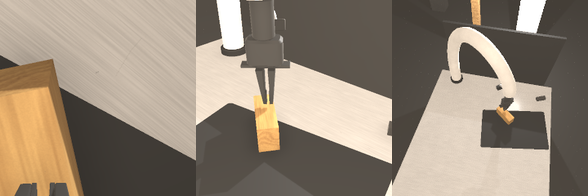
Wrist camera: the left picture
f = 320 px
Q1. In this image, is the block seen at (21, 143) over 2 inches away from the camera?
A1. yes

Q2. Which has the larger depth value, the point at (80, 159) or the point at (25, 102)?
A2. the point at (80, 159)

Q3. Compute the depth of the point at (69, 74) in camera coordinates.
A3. ~7.6 inches

